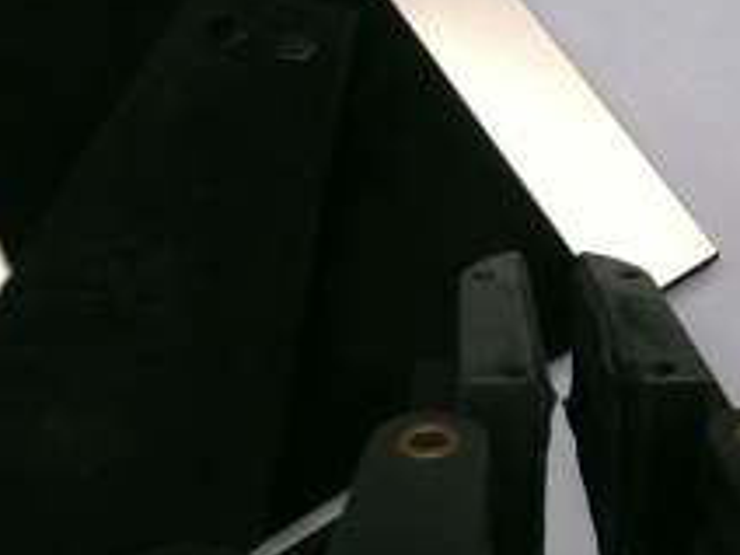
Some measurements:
How far away from the viewer does pixel column 699, row 308 sit? I need it in inches. Roughly is fine. Write numbers in words.
six inches
How far into the scene is pixel column 368, row 371, counting from the camera? I need it in inches. Roughly is fine. Write numbers in words.
six inches
What's the depth of pixel column 570, row 95 in this frame? I need it in inches. Roughly is fine. Write numbers in words.
seven inches
i need the depth for pixel column 284, row 253
I need it in inches. Roughly is fine. Write numbers in words.
six inches
